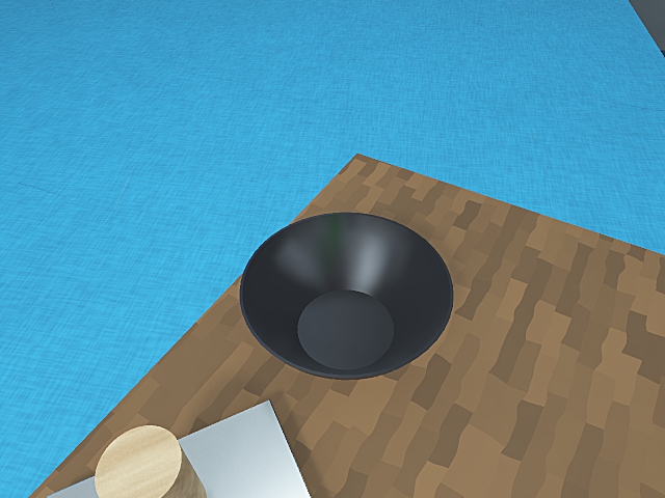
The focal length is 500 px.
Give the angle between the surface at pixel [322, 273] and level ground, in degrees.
53 degrees

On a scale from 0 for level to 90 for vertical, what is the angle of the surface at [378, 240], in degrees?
59 degrees

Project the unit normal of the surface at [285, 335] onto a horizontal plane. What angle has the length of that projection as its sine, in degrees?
53 degrees

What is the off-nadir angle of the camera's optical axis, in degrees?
44 degrees

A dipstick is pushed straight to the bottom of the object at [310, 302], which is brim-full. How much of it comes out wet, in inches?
1.4 in

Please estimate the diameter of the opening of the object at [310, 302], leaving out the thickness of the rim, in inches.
3.8 in

